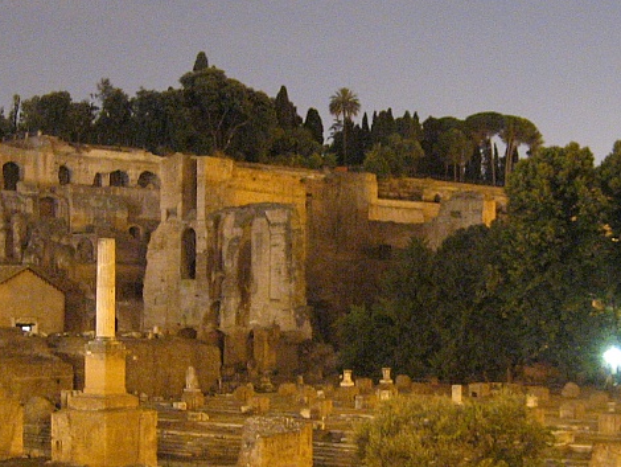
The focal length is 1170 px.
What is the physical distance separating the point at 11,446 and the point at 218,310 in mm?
30046

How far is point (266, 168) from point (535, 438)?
169 ft

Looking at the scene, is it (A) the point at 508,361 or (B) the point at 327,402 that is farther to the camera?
(A) the point at 508,361

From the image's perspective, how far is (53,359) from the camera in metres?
40.8

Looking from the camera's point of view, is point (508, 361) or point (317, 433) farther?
point (508, 361)

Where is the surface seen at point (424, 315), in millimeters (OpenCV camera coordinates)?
(4534, 3249, 46047)

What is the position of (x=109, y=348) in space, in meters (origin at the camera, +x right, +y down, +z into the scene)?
(-4.38, 2.52, 25.79)

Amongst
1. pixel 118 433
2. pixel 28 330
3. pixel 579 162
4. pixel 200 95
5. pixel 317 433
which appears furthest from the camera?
pixel 200 95

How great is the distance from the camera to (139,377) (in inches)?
1702

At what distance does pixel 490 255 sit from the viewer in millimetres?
44272

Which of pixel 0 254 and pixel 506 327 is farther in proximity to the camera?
pixel 0 254

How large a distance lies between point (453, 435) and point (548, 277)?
25.8 m

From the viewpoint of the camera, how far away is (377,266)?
64.7 m

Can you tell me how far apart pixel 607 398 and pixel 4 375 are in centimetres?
1935

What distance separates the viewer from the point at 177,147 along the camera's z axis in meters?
77.9

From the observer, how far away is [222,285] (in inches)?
2276

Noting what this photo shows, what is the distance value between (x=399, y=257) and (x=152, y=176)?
1086 inches

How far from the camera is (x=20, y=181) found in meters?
70.2

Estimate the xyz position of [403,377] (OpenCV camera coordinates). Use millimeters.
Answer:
(3444, 5332, 42900)

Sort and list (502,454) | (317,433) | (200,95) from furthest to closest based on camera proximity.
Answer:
(200,95)
(317,433)
(502,454)

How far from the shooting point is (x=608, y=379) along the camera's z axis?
134 feet

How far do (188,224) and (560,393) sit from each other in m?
26.6

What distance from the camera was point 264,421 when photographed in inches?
999
